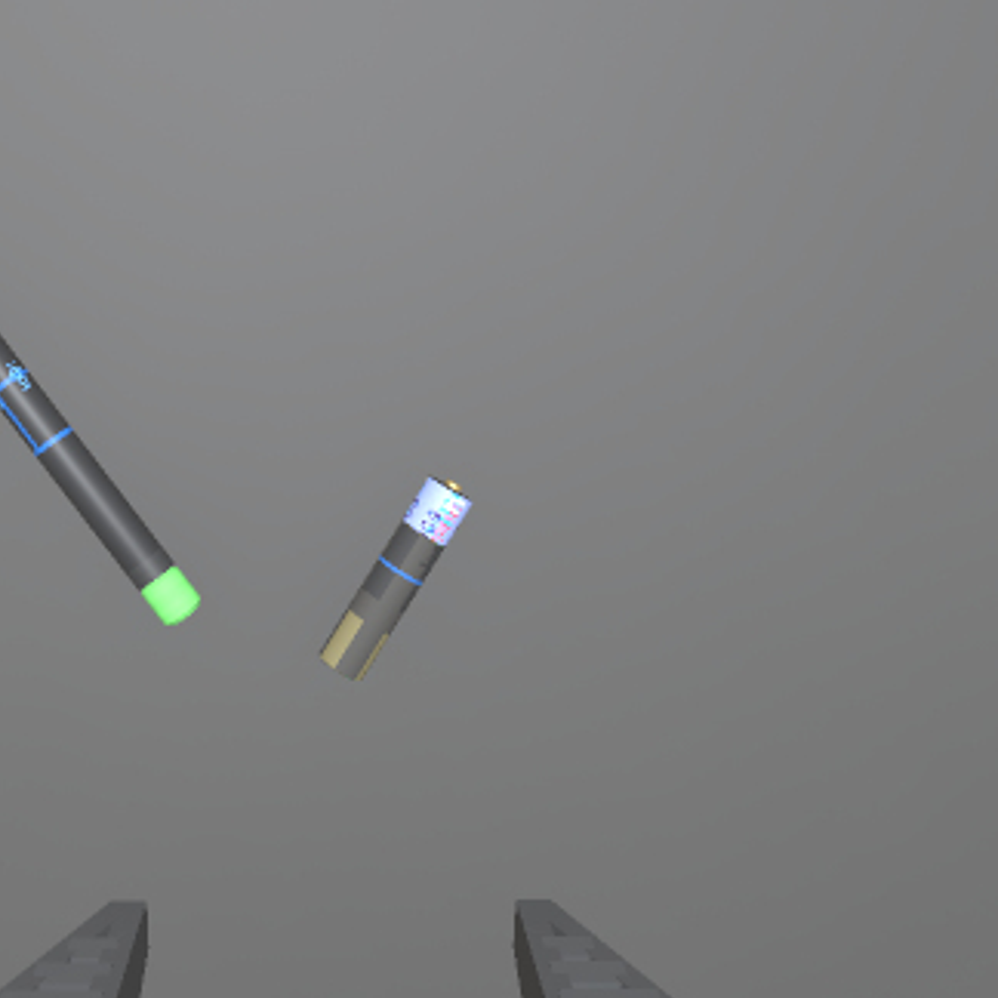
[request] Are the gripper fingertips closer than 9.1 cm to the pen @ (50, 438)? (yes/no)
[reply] no
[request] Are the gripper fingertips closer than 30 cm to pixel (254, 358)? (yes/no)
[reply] yes
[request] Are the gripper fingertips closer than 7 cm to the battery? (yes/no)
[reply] no
